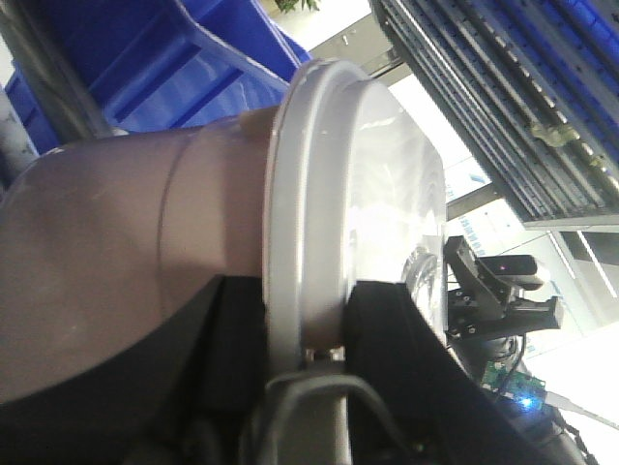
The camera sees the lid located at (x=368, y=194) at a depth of 12.8 cm.
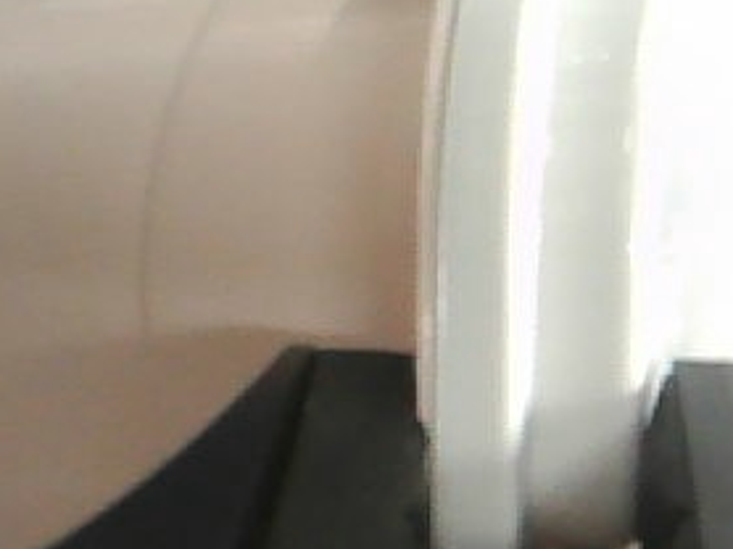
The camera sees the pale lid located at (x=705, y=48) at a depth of 11.0 cm.
